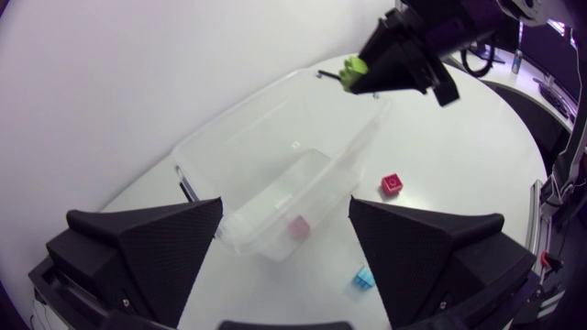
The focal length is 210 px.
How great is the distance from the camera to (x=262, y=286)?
0.906 feet

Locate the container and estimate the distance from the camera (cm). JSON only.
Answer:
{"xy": [238, 124], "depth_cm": 31.6}

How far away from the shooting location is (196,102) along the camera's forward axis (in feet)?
1.791

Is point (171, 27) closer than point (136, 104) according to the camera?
Yes

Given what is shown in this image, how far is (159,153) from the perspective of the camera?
1.729 feet

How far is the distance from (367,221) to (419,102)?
59.7cm

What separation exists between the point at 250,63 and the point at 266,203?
1.440 feet

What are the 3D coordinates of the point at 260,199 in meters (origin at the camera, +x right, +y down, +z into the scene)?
(-0.047, 0.097, 0.395)

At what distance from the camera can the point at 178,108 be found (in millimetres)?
515

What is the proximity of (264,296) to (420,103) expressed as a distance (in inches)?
24.68

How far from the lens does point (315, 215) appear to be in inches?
11.94

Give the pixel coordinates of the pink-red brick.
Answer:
(298, 227)

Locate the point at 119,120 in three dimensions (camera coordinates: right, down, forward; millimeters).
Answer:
(-420, -74, 403)

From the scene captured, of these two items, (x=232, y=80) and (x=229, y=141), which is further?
(x=232, y=80)

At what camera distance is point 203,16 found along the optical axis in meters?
0.429

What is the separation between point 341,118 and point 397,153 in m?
0.166

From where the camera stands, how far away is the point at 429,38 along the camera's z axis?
5.34 inches

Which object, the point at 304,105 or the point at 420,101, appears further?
the point at 420,101

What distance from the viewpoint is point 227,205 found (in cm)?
36.1
